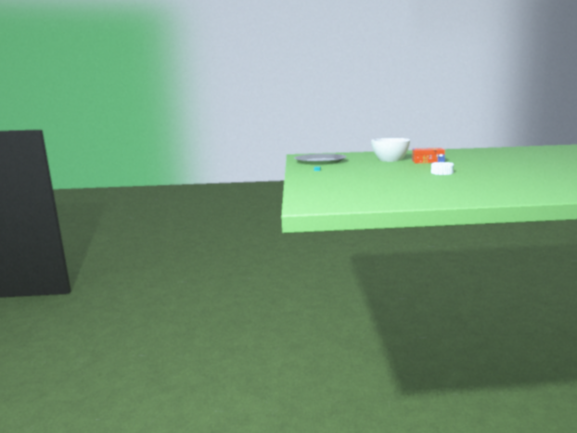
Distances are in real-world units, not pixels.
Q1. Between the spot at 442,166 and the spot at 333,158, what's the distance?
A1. 0.387 metres

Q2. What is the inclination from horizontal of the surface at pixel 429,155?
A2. 90°

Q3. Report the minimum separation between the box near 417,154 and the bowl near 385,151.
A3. 0.013 metres

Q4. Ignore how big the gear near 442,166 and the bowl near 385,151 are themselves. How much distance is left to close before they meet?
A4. 0.179 metres

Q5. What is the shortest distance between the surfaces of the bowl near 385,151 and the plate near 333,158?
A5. 0.078 metres

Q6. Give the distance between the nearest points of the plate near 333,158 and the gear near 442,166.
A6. 0.272 metres

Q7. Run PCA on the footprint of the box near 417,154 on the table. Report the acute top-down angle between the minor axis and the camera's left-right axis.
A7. 83°

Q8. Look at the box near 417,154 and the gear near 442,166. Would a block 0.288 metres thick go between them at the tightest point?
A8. no

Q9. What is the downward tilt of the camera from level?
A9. 14°

